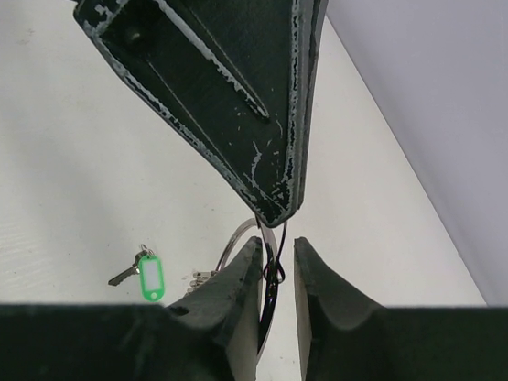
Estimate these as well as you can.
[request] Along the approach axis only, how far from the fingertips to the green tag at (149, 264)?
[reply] 0.103 metres
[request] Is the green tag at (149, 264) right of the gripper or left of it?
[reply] Left
